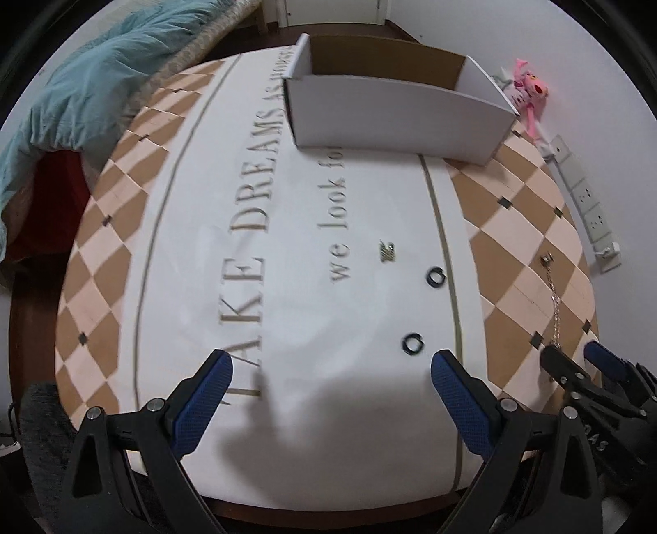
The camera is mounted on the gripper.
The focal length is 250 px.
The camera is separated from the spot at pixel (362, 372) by 13.8 centimeters.
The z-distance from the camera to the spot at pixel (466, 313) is 14.8 centimeters.
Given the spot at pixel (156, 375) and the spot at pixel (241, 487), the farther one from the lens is the spot at pixel (156, 375).
